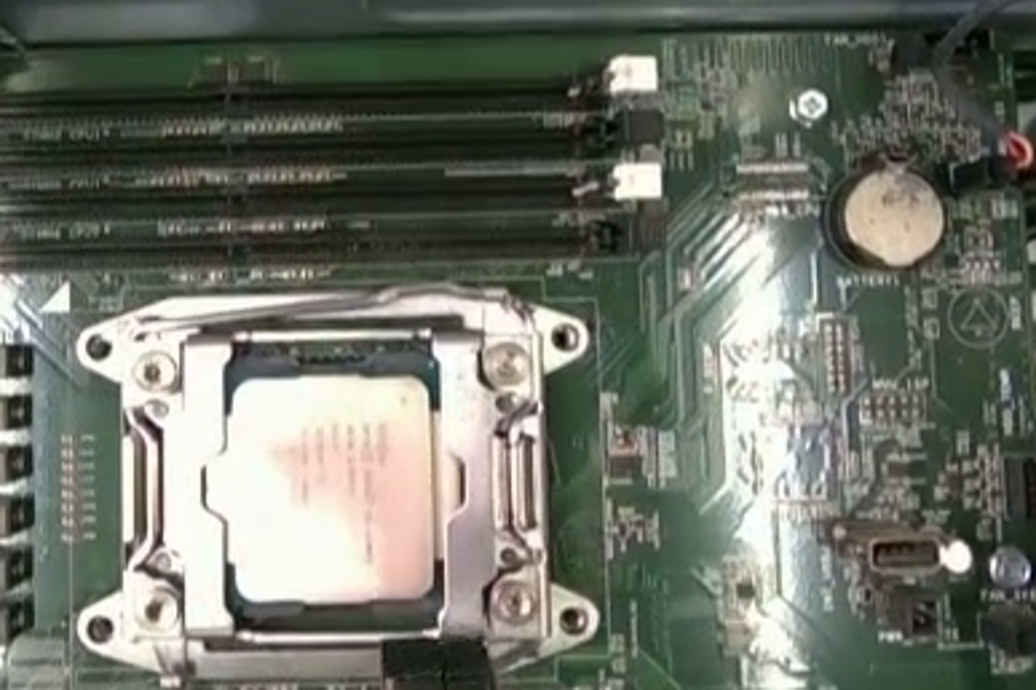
If this photo were flipped left to right, would the coin battery at pixel (884, 207) appear to the left or right of the cpu at pixel (327, 485)?
Answer: Left
Using screen coordinates where y increases downward, is the dy needed to move a cursor from the coin battery at pixel (884, 207) to the cpu at pixel (327, 485) positive or negative?
Answer: Positive
Asked which side of the cpu at pixel (327, 485) the coin battery at pixel (884, 207) is on, which answer would be a lie, left or right?
Answer: Left
